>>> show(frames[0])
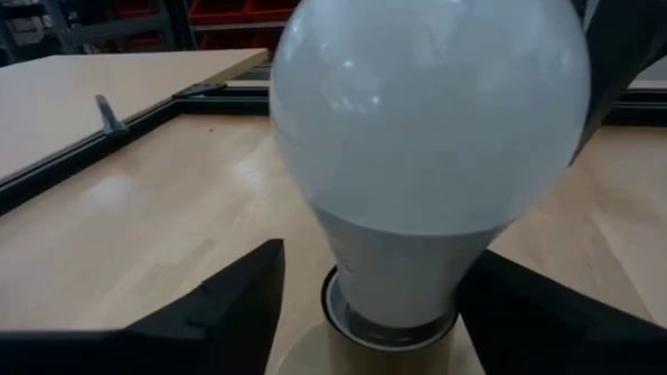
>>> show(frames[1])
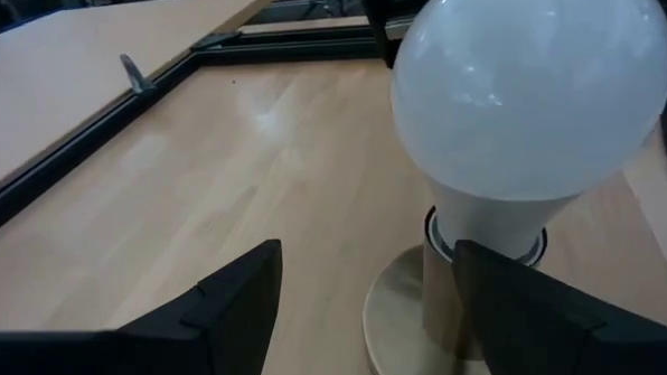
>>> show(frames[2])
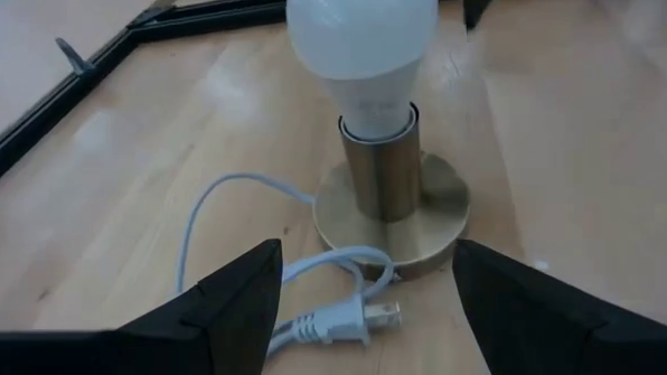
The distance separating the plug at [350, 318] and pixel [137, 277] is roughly 152 millimetres.
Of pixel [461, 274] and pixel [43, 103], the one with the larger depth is pixel [43, 103].
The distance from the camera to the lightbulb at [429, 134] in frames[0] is 55 millimetres.
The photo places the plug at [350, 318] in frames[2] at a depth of 176 millimetres.
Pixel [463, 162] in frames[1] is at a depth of 84 millimetres.
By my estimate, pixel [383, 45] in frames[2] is 134 millimetres from the camera.
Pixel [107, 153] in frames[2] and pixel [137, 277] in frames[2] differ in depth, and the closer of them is pixel [137, 277] in frames[2].
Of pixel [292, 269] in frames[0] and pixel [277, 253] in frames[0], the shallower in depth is pixel [277, 253] in frames[0].
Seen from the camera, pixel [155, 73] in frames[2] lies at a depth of 461 millimetres.
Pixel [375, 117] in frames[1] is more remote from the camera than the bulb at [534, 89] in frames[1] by 274 millimetres.
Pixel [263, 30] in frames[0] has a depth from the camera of 3059 millimetres.
